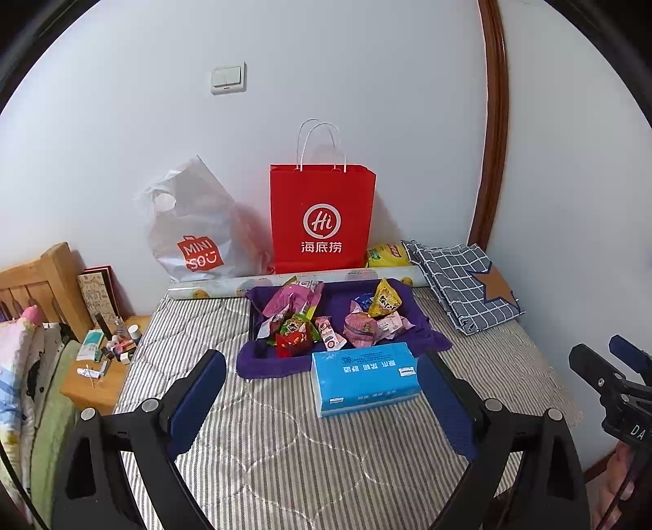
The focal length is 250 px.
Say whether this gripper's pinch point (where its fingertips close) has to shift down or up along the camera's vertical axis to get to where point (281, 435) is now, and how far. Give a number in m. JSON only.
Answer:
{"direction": "down", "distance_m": 0.176}

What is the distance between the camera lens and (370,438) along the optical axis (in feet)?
0.981

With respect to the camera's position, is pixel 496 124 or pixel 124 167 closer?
pixel 124 167

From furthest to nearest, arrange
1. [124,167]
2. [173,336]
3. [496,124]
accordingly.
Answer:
1. [496,124]
2. [124,167]
3. [173,336]

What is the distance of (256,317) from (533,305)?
2.484 ft

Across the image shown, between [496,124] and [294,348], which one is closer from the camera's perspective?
[294,348]

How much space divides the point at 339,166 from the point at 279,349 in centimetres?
45.3

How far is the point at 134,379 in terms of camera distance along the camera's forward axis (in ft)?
1.097

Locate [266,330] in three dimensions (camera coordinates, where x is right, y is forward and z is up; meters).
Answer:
(-0.096, 0.424, -0.081)

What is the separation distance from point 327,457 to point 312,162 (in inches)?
24.72

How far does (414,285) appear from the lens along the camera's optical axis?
24.10 inches

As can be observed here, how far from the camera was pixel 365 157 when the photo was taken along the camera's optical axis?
23.73 inches

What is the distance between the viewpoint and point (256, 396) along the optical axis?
0.352 meters

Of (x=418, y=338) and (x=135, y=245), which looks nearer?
(x=418, y=338)

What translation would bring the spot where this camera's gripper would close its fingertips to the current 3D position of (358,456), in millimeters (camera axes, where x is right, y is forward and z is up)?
(50, 144, -197)

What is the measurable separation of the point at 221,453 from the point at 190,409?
0.921ft

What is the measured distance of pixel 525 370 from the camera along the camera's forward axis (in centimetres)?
37.7

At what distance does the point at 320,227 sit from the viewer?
1.841 ft

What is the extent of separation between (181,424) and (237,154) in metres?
0.629

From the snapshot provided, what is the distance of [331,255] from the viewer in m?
0.603

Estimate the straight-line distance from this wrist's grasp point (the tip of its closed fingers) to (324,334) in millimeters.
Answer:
309

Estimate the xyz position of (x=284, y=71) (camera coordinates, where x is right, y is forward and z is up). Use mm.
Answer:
(-91, 444, 520)

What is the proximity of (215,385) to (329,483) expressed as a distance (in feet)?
0.853

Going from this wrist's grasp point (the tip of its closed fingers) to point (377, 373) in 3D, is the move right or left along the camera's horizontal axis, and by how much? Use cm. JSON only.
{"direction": "right", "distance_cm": 7.9}

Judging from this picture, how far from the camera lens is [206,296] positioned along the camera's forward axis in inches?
20.85

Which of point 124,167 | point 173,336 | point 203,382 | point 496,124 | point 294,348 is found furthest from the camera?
point 496,124

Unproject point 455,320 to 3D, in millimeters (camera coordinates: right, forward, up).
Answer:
(300, 501, -83)
